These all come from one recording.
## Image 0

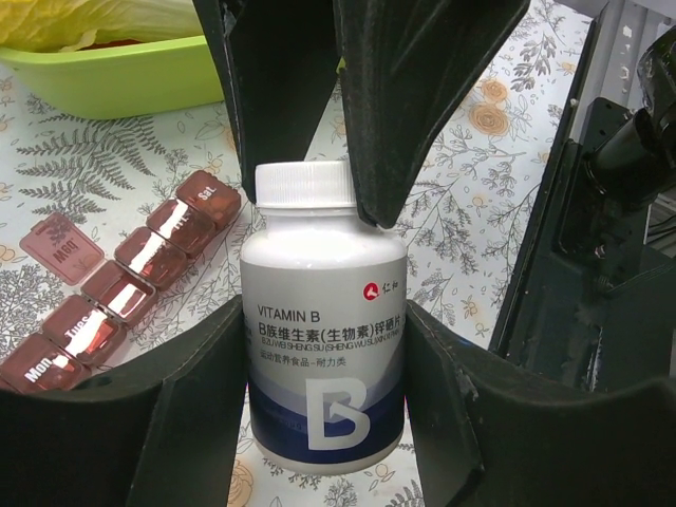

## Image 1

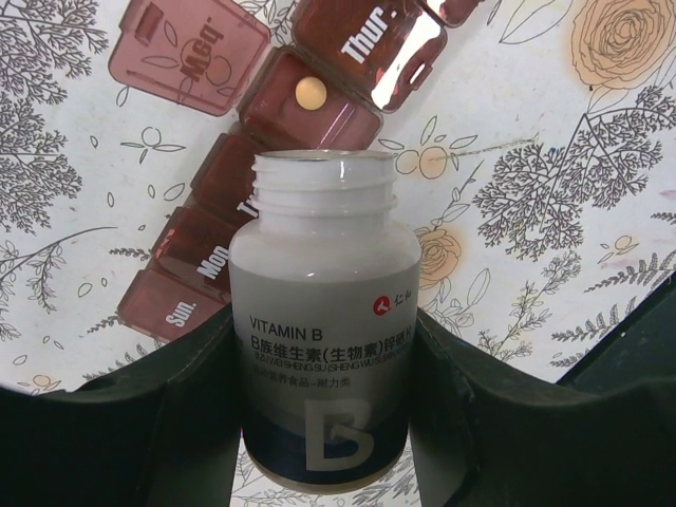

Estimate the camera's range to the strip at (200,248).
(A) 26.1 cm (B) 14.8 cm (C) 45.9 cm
(B)
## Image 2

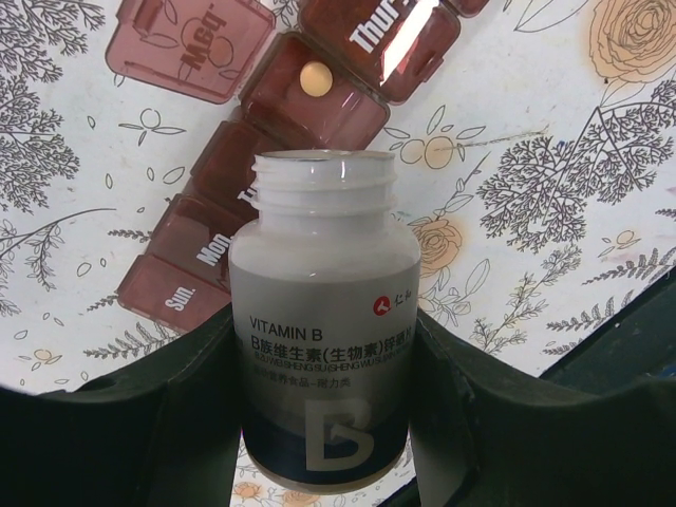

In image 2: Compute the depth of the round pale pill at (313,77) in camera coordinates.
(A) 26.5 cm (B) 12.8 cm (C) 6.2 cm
(B)
